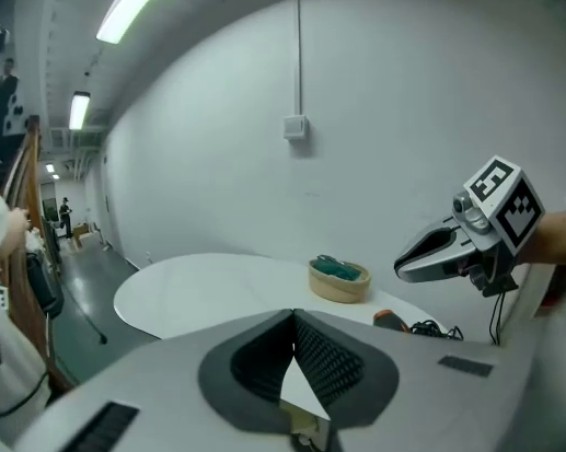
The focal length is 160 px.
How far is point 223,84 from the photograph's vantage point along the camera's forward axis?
0.728m

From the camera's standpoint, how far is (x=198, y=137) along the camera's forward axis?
86.8 cm

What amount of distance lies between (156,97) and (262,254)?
64.46 inches

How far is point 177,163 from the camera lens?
994 millimetres

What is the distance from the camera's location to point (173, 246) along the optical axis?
3.951ft

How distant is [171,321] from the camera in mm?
376

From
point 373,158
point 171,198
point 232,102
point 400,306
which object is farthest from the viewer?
point 171,198

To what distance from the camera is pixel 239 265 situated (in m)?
0.735

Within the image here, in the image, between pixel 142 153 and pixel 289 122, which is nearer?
pixel 289 122

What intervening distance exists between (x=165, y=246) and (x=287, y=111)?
139.4 cm

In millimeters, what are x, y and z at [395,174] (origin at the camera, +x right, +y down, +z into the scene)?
(409, -190, 517)

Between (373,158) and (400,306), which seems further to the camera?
(373,158)

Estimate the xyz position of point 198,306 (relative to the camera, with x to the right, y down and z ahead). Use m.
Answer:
(-0.261, 0.249, 0.448)

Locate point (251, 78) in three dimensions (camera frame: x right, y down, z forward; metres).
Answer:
(-0.161, -0.737, 0.658)

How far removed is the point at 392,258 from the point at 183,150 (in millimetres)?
1311

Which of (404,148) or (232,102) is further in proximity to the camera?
(232,102)

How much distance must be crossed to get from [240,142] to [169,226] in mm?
911

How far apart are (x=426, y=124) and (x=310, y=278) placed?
0.714 meters

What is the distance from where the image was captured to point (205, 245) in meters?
1.009

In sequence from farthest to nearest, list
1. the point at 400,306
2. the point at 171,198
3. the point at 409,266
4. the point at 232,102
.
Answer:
the point at 171,198 > the point at 232,102 > the point at 400,306 > the point at 409,266

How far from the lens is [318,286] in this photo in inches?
20.59

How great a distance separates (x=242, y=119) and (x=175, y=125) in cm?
62.9

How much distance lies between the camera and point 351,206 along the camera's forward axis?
606mm
